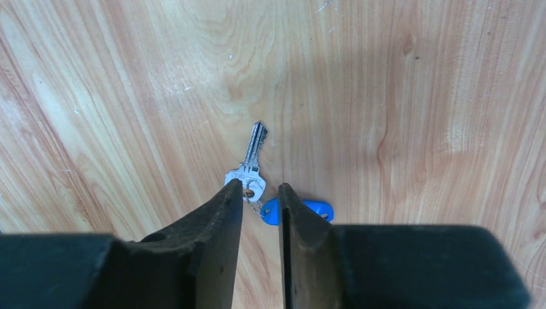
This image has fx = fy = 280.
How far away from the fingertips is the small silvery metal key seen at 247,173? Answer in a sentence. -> The small silvery metal key seen at 247,173 is located 0.019 m from the end effector's fingertips.
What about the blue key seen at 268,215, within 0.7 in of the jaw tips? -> No
